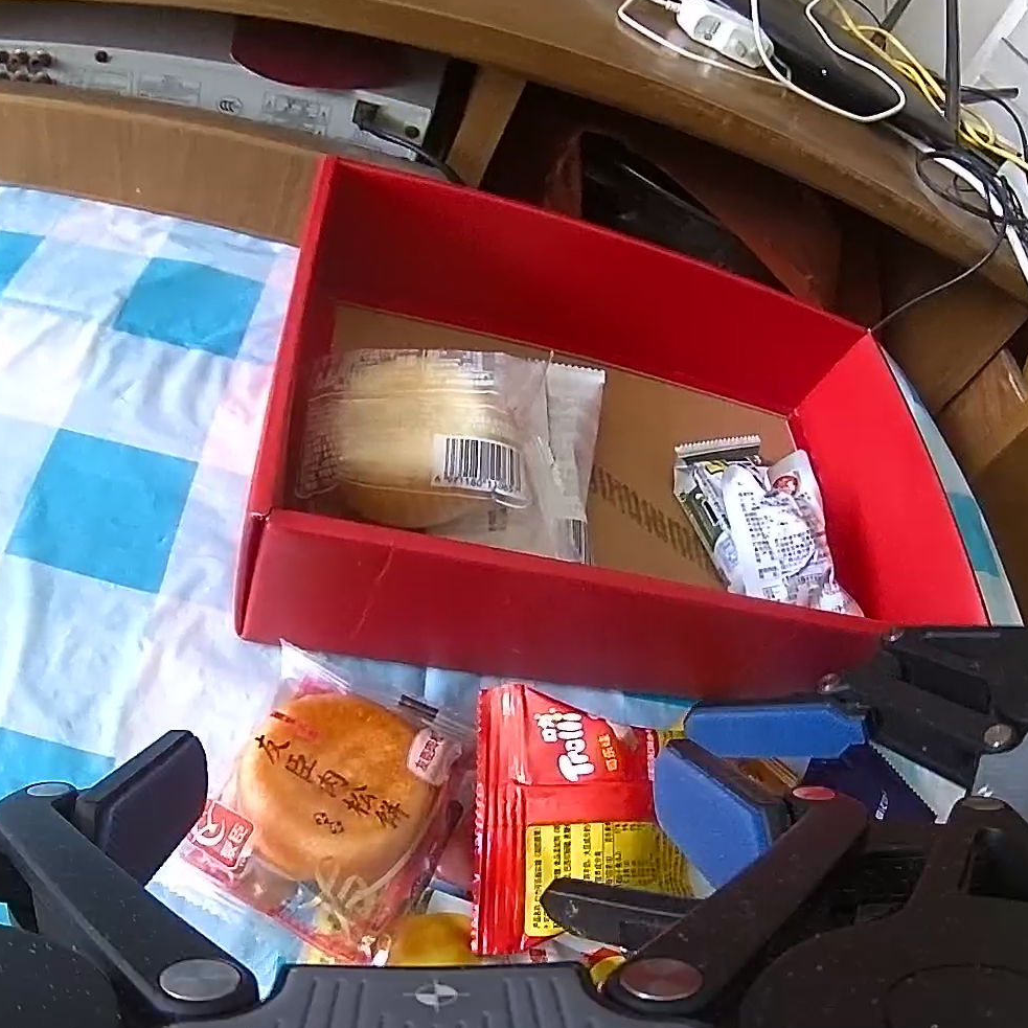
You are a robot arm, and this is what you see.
**Determine whether the bun at (329,790) is narrower than 2 cm.**
No

